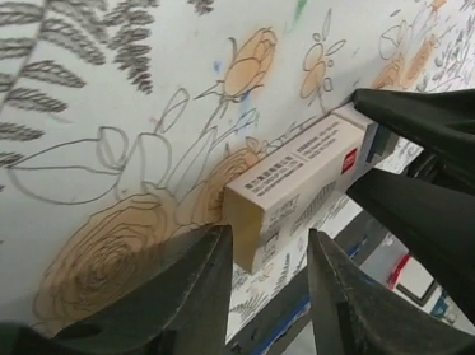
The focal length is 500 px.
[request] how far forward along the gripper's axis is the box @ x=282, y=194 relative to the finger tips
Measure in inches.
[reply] Roughly 0.3 in.
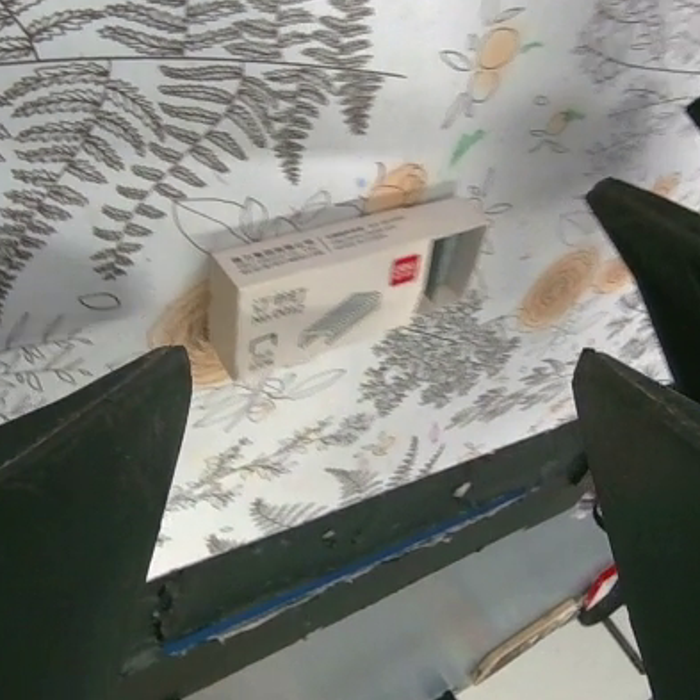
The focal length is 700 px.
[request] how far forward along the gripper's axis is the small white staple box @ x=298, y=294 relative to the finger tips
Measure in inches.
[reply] Roughly 0.8 in.
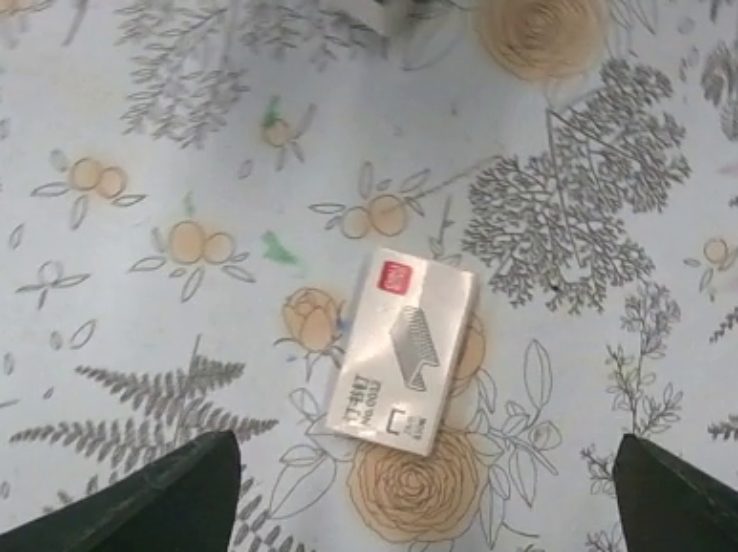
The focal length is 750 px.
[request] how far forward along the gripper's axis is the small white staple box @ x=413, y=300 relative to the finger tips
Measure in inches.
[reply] Roughly 2.6 in.
